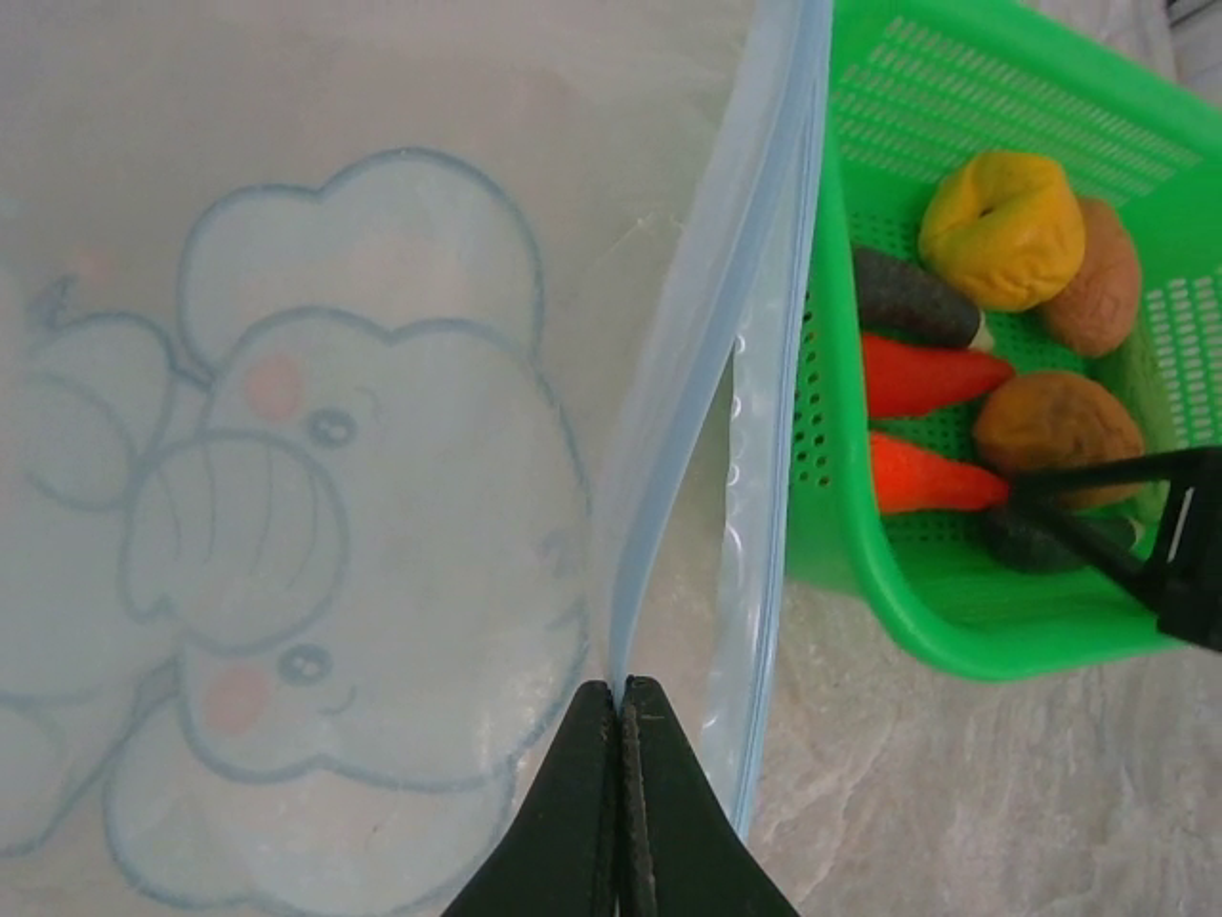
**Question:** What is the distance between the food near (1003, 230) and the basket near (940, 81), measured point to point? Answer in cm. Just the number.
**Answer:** 7.6

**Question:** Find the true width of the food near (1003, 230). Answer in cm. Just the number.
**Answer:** 7.8

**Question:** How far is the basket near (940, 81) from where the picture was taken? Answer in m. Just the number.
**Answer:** 0.322

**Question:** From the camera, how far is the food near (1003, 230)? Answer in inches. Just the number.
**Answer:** 13.8

